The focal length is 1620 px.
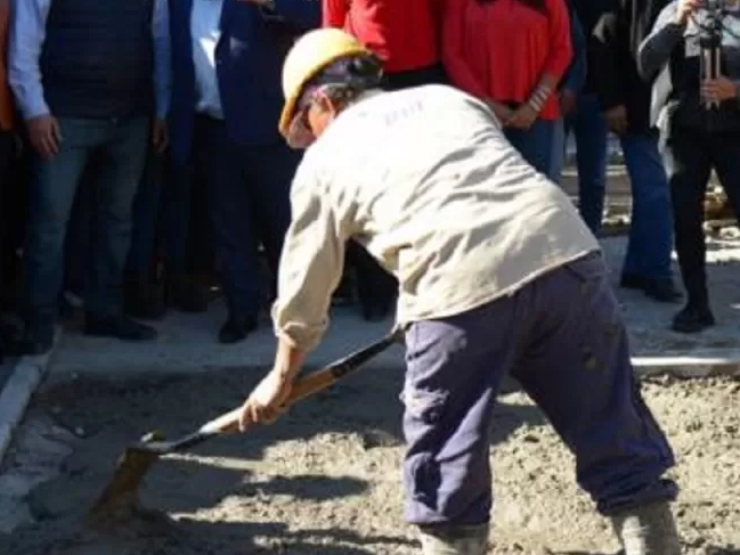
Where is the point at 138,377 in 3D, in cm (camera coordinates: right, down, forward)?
(-92, 40, 655)

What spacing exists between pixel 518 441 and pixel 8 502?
1.74 metres

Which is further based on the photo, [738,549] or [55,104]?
[55,104]

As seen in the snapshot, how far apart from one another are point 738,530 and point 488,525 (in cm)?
95

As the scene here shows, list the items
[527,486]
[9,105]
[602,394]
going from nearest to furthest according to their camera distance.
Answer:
[602,394], [527,486], [9,105]

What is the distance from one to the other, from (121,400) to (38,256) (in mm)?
777

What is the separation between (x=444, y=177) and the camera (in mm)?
4035

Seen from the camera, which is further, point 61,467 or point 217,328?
point 217,328

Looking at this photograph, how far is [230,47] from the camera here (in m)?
6.76

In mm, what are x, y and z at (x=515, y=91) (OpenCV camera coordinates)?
(635, -809, 7024)

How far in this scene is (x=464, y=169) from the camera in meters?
4.05

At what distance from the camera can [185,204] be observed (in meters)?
7.34

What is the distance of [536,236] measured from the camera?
4022 mm

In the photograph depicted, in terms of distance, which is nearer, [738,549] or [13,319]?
[738,549]

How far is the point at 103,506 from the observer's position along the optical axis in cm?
503

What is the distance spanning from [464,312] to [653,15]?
366 centimetres

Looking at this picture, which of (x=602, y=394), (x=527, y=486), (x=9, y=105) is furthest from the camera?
(x=9, y=105)

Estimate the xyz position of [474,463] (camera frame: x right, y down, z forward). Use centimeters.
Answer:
(27, 48, 421)

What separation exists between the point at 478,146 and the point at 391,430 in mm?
2007

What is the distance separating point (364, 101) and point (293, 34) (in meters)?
2.60

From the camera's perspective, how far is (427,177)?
4.03m

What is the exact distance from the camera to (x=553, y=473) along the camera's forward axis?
17.7 feet

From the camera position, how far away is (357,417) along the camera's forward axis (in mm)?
6061
